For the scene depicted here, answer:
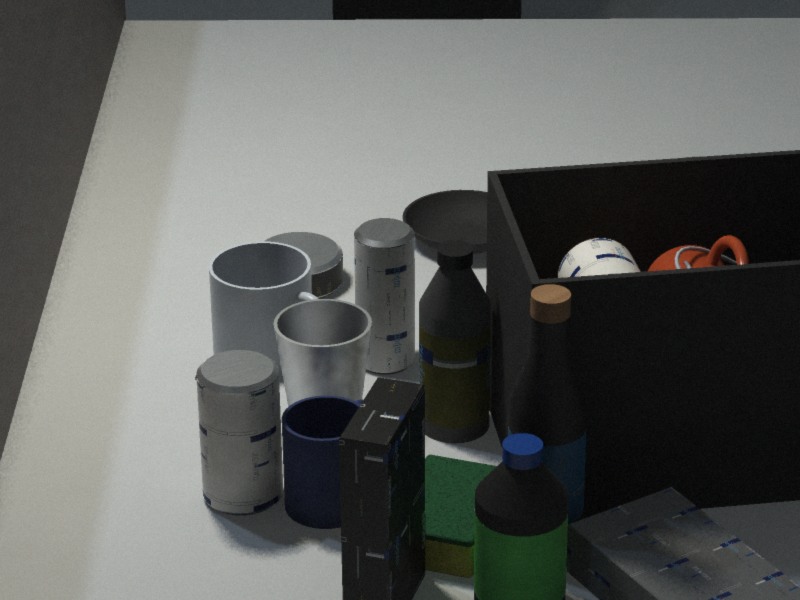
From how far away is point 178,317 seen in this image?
2251mm

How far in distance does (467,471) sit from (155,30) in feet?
3.53

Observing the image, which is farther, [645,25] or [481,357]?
[645,25]

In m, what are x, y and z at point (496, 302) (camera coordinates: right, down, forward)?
(0.081, 0.002, 2.020)

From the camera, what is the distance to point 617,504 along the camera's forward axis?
76.85 inches

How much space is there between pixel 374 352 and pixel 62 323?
0.31 meters

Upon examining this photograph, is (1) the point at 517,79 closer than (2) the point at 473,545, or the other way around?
(2) the point at 473,545

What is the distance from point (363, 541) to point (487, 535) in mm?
94

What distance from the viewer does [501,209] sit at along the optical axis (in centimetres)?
195.9

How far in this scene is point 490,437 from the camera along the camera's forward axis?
206.4cm

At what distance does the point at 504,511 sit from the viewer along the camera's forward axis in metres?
1.78

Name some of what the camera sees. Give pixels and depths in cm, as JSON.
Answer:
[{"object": "bottle", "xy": [455, 348], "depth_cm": 201.1}, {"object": "bowl", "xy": [450, 218], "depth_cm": 241.1}]

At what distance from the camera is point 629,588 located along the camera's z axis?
1813 mm

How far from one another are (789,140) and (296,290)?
0.70 metres

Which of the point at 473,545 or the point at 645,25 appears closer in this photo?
the point at 473,545

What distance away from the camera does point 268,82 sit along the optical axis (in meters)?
2.73

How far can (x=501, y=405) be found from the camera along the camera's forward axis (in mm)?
2034

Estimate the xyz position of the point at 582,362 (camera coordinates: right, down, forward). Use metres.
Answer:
(0.142, 0.049, 1.883)
